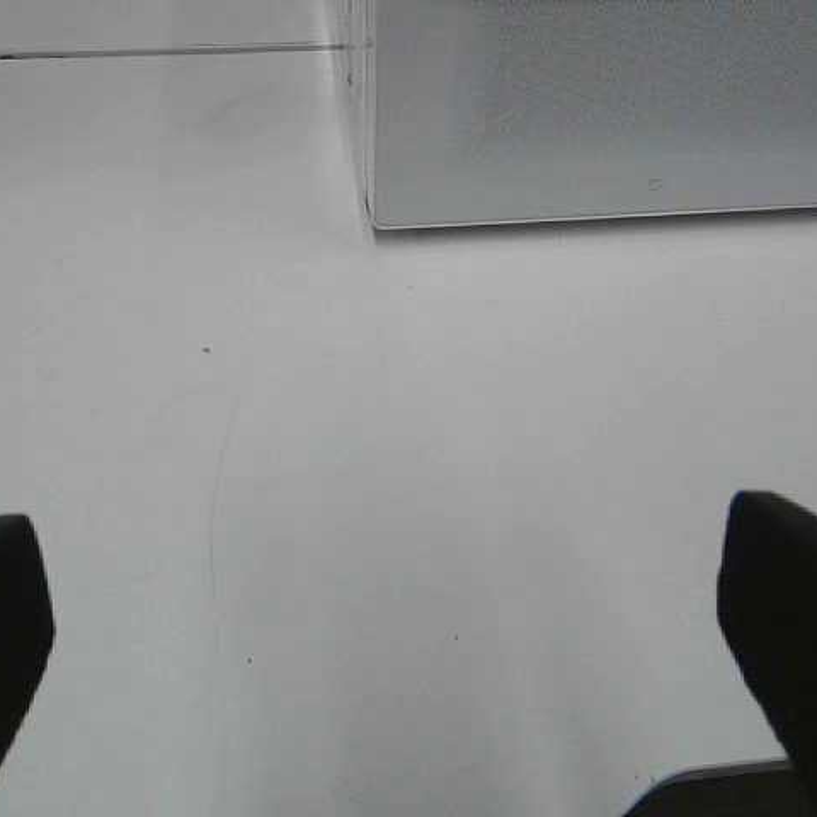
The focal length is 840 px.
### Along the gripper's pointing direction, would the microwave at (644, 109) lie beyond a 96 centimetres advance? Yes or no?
No.

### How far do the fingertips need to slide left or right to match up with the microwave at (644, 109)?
15.3 centimetres right.

